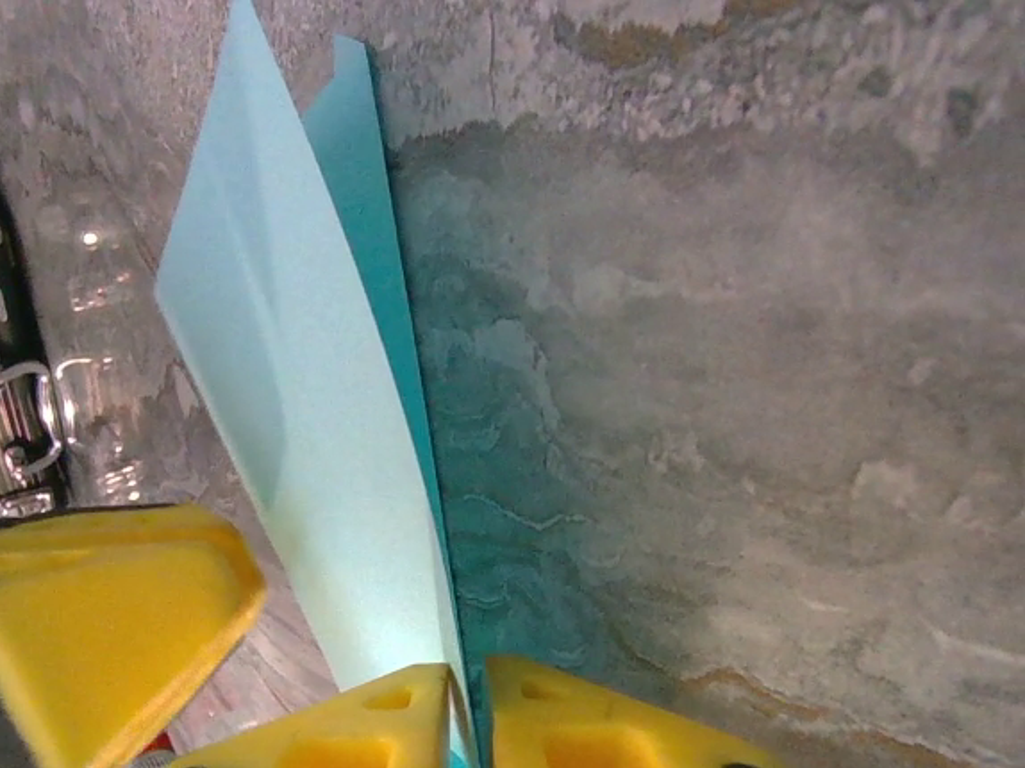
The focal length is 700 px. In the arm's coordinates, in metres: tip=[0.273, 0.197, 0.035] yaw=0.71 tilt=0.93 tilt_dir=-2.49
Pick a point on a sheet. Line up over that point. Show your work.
Sheet: pixel (306, 393)
Going straight down, the gripper lands at: (574, 633)
Gap right in the picture: about -0.076 m
Gap up in the picture: about 0.019 m
Picture right, in the arm's axes = (cos(yaw), sin(yaw)) = (cos(0.71), sin(0.71)) = (0.758, 0.652)
Picture up, in the arm's axes = (-sin(yaw), cos(yaw)) = (-0.652, 0.758)
Move = gap right * picture right + gap up * picture up = -0.076 * (0.758, 0.652) + 0.019 * (-0.652, 0.758) = (-0.070, -0.035) m
New position = tip + move = (0.273, 0.197) + (-0.070, -0.035) = (0.203, 0.162) m
Length of the move = sqrt((-0.070)^2 + (-0.035)^2) = 0.078 m
Lined up before moving (within 0.02 m)? 0.078 >= 0.02, so no
